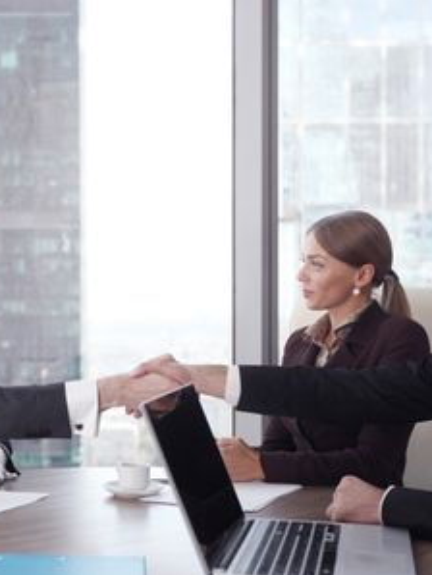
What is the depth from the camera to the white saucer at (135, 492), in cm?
222.6
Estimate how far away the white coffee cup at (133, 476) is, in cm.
224.5
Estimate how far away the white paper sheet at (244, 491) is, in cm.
223.8
